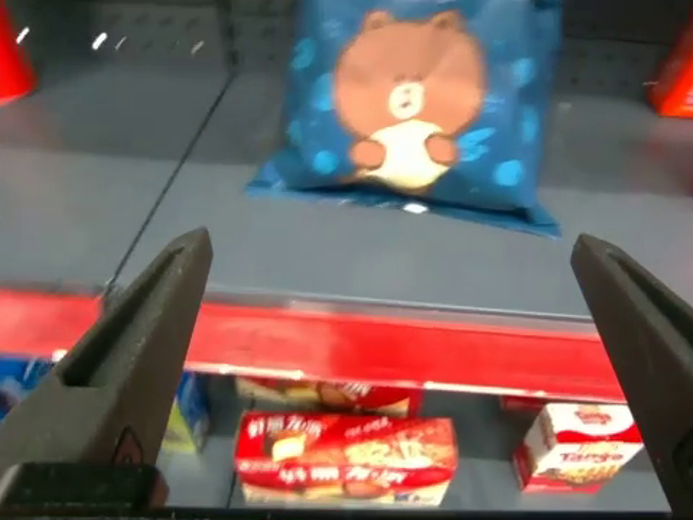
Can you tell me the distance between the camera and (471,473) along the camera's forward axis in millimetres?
580

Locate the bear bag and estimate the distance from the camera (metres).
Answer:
[407, 87], 0.267 metres

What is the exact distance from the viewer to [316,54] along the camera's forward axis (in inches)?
10.86

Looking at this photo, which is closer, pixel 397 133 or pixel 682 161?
pixel 397 133

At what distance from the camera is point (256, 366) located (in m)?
0.273

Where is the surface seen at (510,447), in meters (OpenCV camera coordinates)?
(0.212, 0.241, 0.601)

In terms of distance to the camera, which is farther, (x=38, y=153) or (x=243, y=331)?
(x=38, y=153)

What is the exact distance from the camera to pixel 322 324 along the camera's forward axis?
0.260m

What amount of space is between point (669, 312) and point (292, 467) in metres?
0.474

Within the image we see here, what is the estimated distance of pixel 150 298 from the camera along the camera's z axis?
0.098 metres

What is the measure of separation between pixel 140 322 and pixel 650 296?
4.05 inches

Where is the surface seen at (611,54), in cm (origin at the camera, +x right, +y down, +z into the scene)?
(24.8, -19.3, 43.1)

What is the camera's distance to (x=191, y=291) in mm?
111

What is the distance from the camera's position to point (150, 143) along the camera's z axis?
37.4cm

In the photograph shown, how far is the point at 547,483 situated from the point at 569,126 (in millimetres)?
403

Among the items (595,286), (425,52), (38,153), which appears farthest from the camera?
(38,153)

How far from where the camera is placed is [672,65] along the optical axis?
41.3cm

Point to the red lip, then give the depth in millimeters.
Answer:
(480,345), 259 millimeters

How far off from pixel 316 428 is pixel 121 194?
1.054 ft
